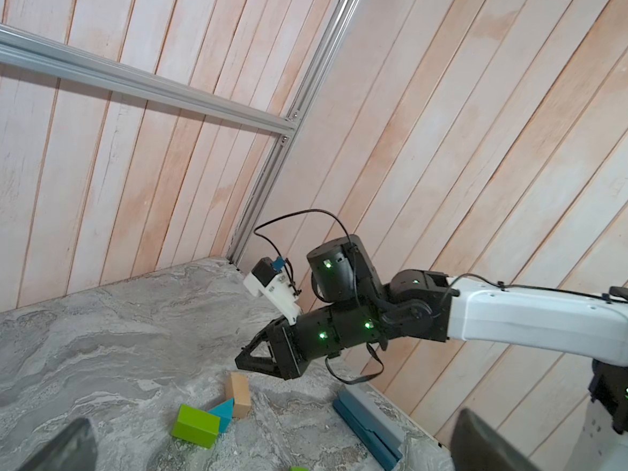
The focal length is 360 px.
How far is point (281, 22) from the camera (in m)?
0.73
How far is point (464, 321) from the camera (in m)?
0.41
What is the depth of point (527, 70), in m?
0.70
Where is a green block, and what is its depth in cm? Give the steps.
Pixel: (194, 428)
Endpoints: (177, 419), (217, 433)
Apparent size = sqrt((217 - 177)**2 + (433 - 419)**2) = 42 px
True size ~ 5.8 cm
Depth = focal length * true size / apparent size = 360 * 5.8 / 42 = 49.7 cm
